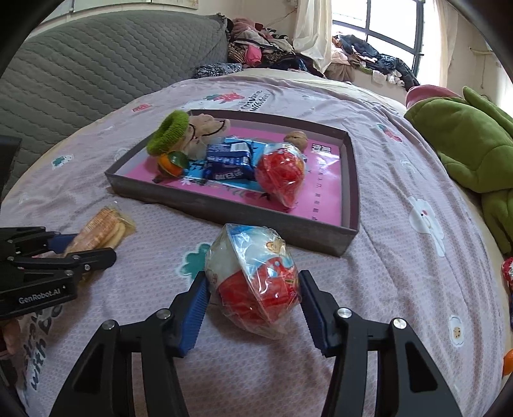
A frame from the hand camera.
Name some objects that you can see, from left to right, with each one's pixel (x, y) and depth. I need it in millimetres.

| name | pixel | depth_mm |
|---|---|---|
| green fuzzy hair tie | [175, 125] | 211 |
| blue snack packet | [231, 161] | 209 |
| shallow gray box | [307, 234] | 156 |

